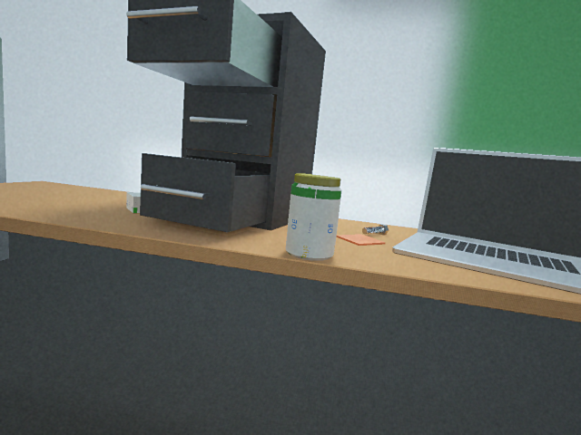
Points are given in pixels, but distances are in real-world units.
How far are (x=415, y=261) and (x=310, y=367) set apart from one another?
3.921 ft

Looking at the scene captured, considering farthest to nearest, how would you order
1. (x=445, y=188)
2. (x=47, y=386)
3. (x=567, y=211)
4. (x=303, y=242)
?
1. (x=47, y=386)
2. (x=445, y=188)
3. (x=567, y=211)
4. (x=303, y=242)

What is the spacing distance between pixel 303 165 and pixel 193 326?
1369 millimetres

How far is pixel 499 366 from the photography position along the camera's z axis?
1.830 meters

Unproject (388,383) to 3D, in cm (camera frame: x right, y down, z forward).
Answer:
(44.1, 75.3, 158.9)

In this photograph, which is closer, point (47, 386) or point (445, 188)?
point (445, 188)

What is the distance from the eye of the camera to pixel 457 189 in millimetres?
849

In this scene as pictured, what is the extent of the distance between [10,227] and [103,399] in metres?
0.941

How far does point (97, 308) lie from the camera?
2.022 meters

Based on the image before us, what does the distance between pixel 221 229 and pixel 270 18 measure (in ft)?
1.482

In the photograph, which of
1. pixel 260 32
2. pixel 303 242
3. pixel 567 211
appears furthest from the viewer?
pixel 567 211

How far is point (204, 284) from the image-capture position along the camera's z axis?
2.553m

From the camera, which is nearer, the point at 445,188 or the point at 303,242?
the point at 303,242

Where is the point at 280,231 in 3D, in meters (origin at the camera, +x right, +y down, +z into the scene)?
(-0.021, 0.032, 0.790)

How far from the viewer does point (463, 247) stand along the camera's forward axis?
29.40 inches

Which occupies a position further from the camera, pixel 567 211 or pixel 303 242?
pixel 567 211

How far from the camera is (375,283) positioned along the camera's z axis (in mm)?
559

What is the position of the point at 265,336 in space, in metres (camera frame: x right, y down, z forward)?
(-0.135, 0.644, 1.896)

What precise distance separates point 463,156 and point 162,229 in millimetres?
708

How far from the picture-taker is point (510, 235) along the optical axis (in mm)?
789

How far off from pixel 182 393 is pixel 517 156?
139.3 cm

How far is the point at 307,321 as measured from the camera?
2.126 metres

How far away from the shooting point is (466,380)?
1678 mm
